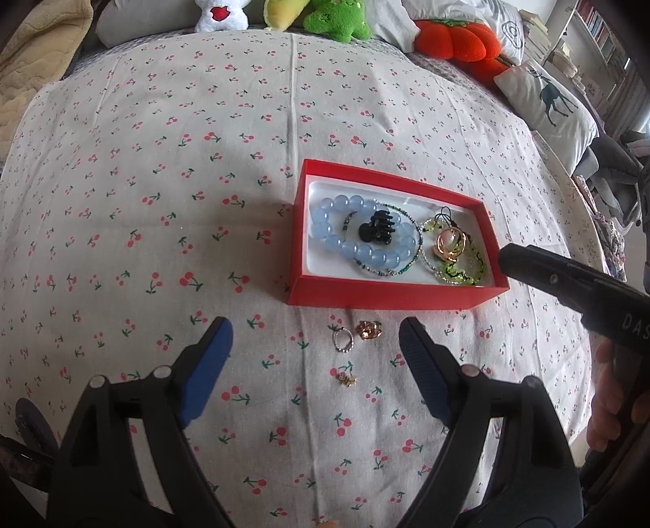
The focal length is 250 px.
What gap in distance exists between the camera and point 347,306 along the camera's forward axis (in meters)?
0.18

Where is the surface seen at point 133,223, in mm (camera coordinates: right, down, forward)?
(-151, -27, 169)

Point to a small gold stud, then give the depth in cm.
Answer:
(346, 379), 16.4 cm

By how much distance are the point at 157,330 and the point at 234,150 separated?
17.2cm

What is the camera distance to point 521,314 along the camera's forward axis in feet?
0.71

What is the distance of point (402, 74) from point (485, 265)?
348 millimetres

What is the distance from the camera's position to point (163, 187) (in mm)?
190

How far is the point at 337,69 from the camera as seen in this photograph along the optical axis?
0.963ft

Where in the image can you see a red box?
(390, 293)

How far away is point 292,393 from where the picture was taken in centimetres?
15.0

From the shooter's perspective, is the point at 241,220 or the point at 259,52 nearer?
the point at 241,220

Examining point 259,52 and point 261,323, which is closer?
point 261,323

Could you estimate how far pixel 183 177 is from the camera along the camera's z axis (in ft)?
0.65

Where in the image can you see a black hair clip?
(376, 230)

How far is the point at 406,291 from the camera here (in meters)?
0.15

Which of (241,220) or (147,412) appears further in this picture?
(241,220)

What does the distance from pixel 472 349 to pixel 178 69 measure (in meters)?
0.49

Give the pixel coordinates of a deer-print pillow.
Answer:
(549, 102)

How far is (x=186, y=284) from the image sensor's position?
160mm

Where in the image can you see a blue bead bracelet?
[325,236]

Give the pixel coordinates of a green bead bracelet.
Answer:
(459, 272)

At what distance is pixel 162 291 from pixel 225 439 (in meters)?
0.11

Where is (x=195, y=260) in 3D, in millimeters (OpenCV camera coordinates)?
(-87, 3, 170)
